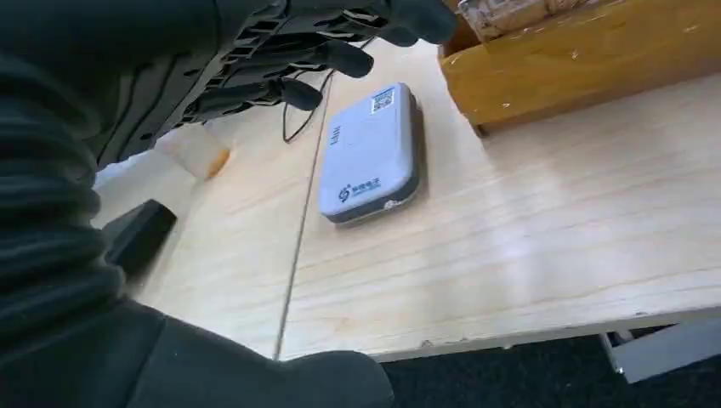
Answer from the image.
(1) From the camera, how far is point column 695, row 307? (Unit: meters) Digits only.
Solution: 0.151
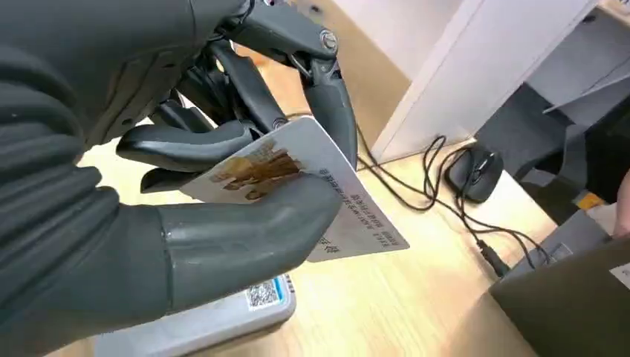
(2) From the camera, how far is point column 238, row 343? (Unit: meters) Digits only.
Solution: 0.236
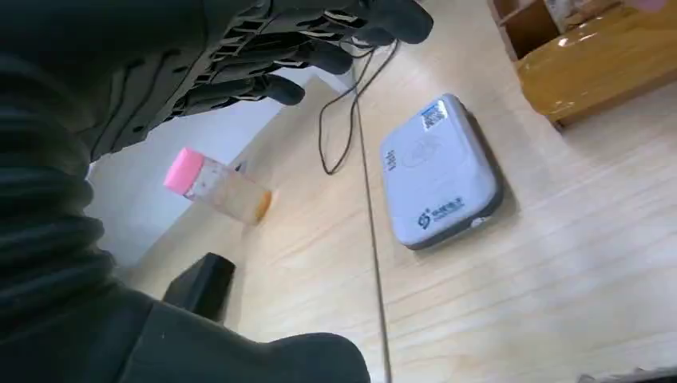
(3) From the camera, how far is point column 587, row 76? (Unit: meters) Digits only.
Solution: 0.199
